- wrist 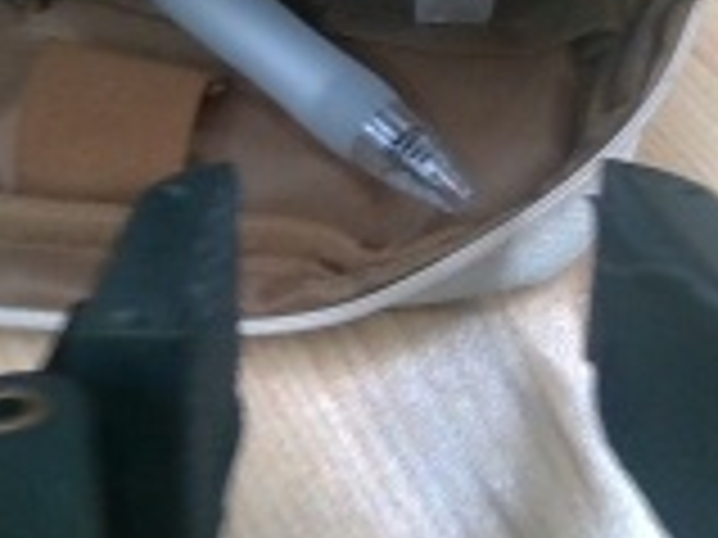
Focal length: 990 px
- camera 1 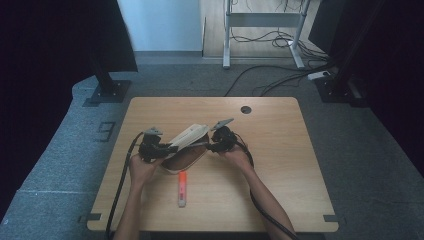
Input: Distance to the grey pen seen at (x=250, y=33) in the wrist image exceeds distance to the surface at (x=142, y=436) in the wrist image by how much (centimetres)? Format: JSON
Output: {"estimate_cm": 5.9}
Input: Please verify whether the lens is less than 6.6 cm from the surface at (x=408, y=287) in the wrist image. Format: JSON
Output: {"estimate": false}
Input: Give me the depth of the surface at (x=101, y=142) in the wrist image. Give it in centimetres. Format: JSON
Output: {"estimate_cm": 13.1}
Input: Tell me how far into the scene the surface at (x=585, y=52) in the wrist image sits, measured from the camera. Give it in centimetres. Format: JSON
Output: {"estimate_cm": 13.9}
